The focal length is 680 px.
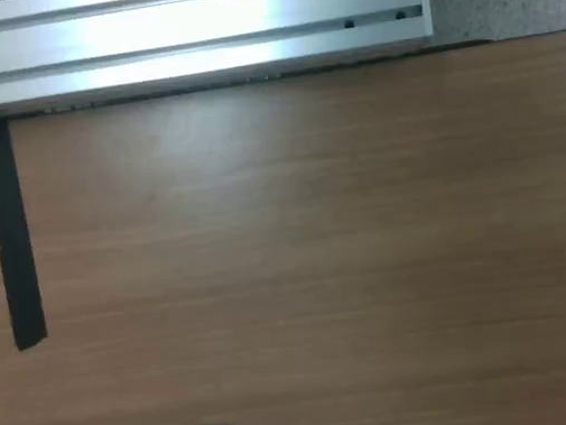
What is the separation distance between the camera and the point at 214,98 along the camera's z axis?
0.459m

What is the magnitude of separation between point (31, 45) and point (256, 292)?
20.9 cm

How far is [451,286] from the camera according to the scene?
46.1cm

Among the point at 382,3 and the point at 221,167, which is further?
the point at 221,167

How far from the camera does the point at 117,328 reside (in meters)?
0.476

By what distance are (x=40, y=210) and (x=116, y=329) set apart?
0.317 feet

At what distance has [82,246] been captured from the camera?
473mm

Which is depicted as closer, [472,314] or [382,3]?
[382,3]

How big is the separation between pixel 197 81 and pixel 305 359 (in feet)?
0.655

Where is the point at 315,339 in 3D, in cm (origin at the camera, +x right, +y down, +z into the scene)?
(2.2, 8.7, 46.9)

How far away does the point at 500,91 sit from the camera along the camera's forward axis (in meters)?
0.448

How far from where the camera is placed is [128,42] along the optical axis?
1.290 ft

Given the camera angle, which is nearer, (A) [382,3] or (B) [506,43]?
(A) [382,3]

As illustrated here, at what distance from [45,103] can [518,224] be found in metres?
0.313

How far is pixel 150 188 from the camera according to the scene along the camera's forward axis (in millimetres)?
467

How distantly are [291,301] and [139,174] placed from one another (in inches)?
5.32

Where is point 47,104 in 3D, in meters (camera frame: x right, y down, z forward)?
(-0.148, -0.068, 0.433)

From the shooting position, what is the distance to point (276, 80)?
0.456 metres

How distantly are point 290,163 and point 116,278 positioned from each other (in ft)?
0.474

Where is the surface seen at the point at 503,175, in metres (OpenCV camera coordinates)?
(0.145, -0.024, 0.453)

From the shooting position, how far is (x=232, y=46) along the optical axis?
395 millimetres
